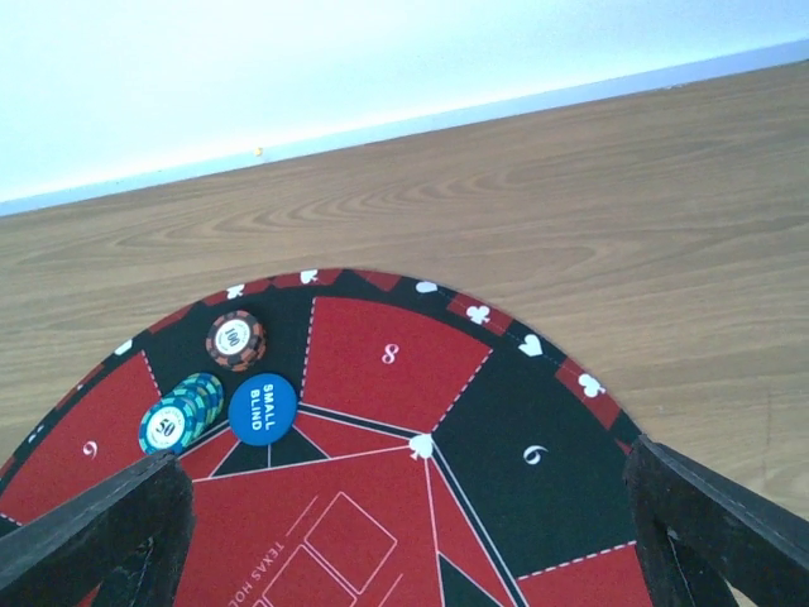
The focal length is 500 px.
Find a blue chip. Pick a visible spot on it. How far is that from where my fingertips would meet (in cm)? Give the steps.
Where the fingertips would meet: pixel (408, 475), depth ≈ 9.6 cm
Blue chip: pixel (262, 410), depth ≈ 32.9 cm
Forward = object depth - fingertip depth = 32.9 - 9.6 = 23.3 cm
Right of the fingertips ≈ -9.7 cm
Down from the fingertips ≈ 3.7 cm
Total distance = sqrt(forward^2 + right^2 + down^2) = sqrt(23.3^2 + (-9.7)^2 + 3.7^2) = 25.5 cm
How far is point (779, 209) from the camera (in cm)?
32.6
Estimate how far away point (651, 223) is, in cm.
33.9
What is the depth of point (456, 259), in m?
0.36
